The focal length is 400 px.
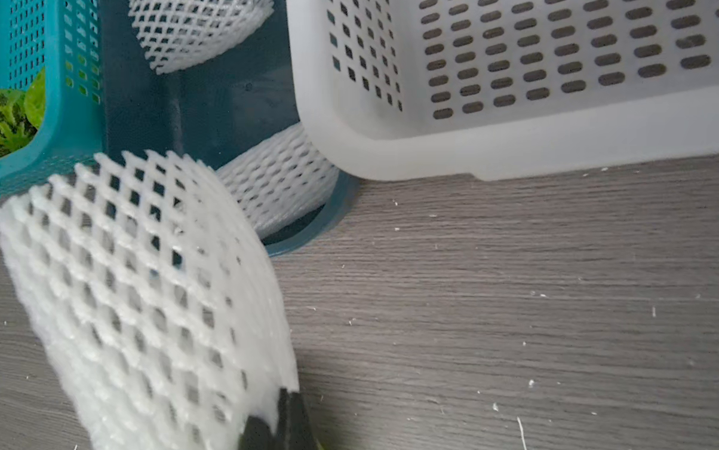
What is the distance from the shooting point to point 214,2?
238 millimetres

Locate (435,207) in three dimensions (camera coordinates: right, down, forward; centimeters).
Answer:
(4.2, -1.1, 24.7)

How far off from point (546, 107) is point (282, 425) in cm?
20.5

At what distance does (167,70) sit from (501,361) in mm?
277

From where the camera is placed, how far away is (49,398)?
1.061ft

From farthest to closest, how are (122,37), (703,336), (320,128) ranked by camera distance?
(122,37), (703,336), (320,128)

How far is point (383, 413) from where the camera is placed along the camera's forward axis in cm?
24.9

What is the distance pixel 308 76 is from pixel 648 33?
0.572ft

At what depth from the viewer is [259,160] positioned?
0.742ft

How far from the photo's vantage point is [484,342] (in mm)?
237

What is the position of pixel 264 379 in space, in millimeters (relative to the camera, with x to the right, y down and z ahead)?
(-22, 32, 91)

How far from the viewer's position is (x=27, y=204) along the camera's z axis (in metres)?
0.092

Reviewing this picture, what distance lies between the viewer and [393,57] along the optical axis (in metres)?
0.225

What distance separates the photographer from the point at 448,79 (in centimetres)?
24.3

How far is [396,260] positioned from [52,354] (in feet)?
0.622

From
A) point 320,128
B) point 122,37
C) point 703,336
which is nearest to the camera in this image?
point 320,128

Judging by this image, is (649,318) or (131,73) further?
(131,73)

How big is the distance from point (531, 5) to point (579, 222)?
111 millimetres

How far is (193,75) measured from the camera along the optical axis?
0.933 ft

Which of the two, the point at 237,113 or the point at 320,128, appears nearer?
the point at 320,128

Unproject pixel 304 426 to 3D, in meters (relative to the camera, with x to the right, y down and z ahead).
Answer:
(-0.012, 0.037, 0.083)

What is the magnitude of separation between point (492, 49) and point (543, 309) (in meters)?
0.132

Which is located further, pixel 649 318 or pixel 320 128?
pixel 649 318
